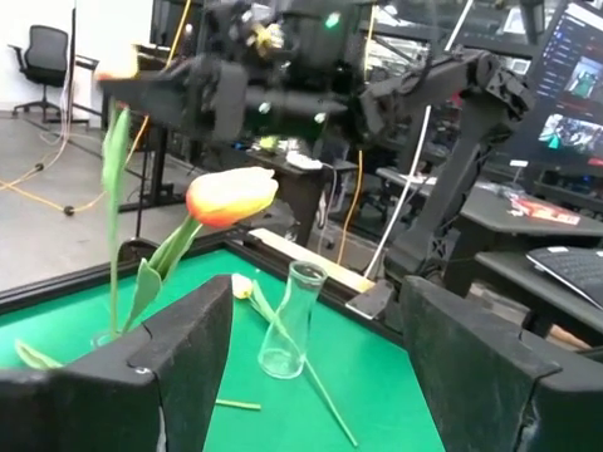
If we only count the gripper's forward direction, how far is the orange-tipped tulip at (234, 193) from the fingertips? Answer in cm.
Roughly 11 cm.
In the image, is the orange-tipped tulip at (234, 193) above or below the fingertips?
Above.
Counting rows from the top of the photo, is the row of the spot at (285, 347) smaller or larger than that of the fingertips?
Larger.
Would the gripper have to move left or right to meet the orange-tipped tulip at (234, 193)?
Left.
